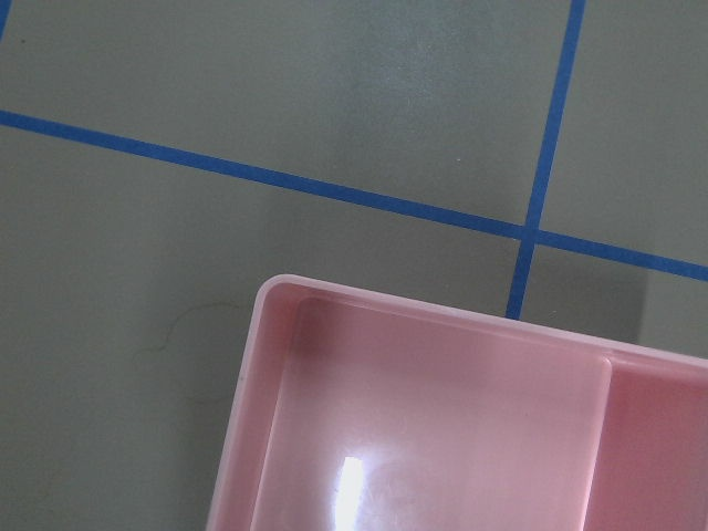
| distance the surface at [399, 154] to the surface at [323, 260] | 3.6 inches |
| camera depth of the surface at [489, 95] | 14.2 inches |
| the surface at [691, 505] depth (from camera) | 10.3 inches |
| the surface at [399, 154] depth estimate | 14.1 inches |
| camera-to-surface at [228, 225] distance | 14.0 inches |
